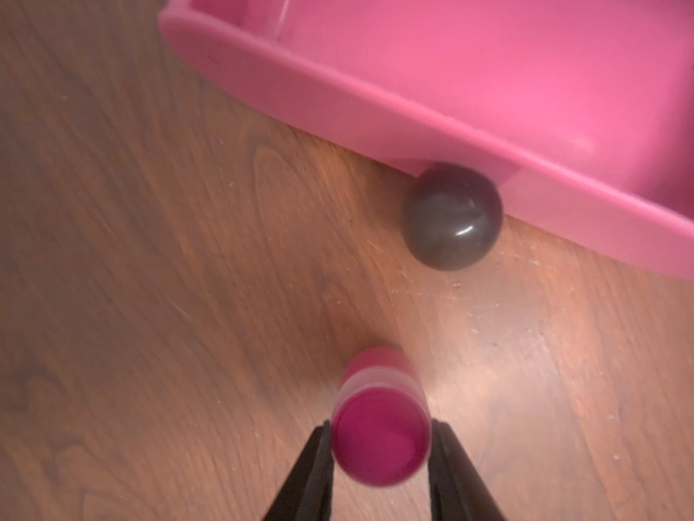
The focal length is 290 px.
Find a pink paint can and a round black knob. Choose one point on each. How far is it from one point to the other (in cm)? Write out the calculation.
Pink paint can: at (381, 440), depth ~ 8.5 cm
Round black knob: at (452, 216), depth ~ 8.4 cm
Difference across the image ~ 6.4 cm
Depth difference = 8.5 - 8.4 = 0.1 cm
Total distance = sqrt(difference across the image**2 + depth difference**2) = sqrt(6.4**2 + 0.1**2) = 6.4 cm
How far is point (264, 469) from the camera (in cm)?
13.3
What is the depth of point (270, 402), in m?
0.130
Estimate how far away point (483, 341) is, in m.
0.127
